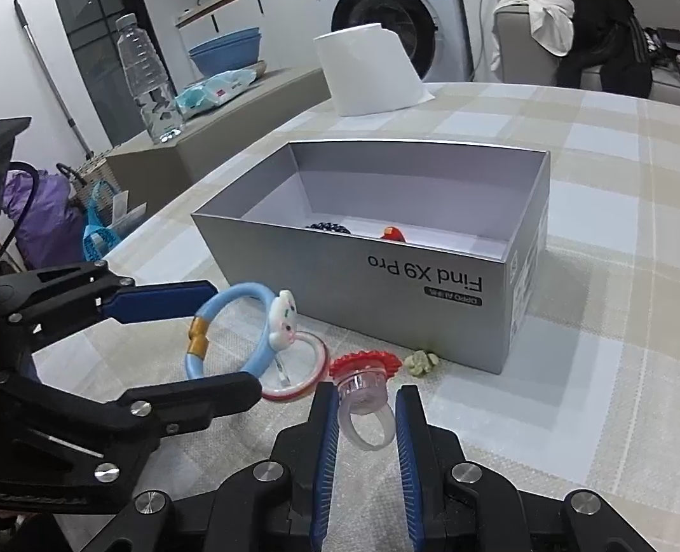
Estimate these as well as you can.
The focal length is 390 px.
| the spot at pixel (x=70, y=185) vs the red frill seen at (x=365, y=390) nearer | The red frill seen at (x=365, y=390) |
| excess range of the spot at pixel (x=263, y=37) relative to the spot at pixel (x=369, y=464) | 61.8 inches |
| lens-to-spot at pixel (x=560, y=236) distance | 8.6 inches |
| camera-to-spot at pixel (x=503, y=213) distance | 8.4 inches |
